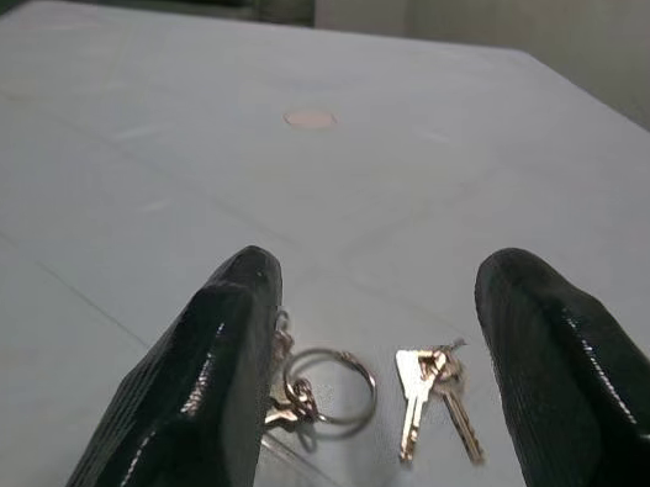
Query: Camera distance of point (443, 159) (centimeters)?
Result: approximately 44.0 cm
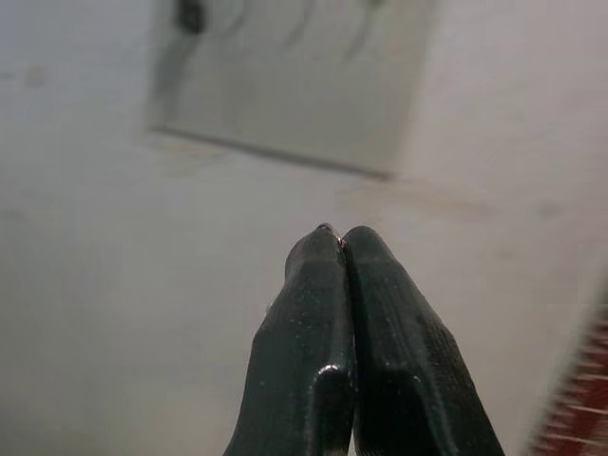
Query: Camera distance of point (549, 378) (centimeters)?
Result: approximately 48.7 cm
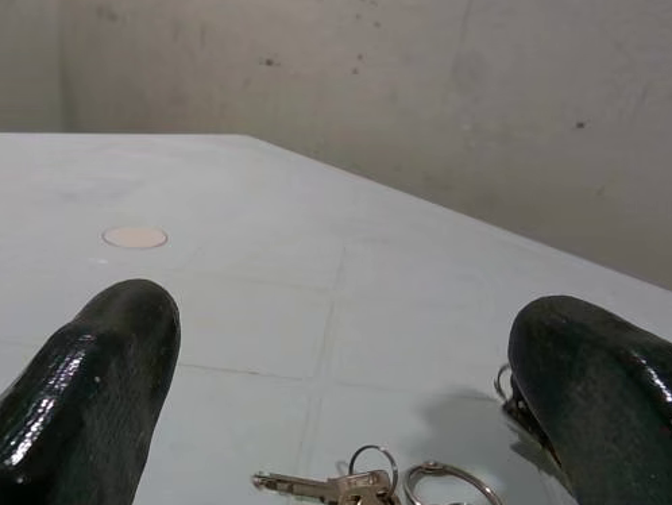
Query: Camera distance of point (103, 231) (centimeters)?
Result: approximately 42.7 cm
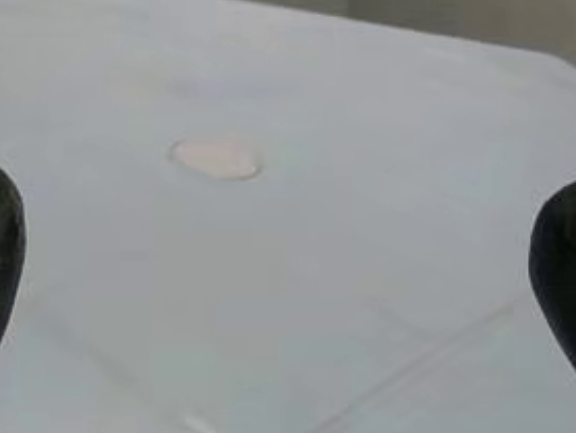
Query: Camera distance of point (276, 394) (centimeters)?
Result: approximately 29.5 cm
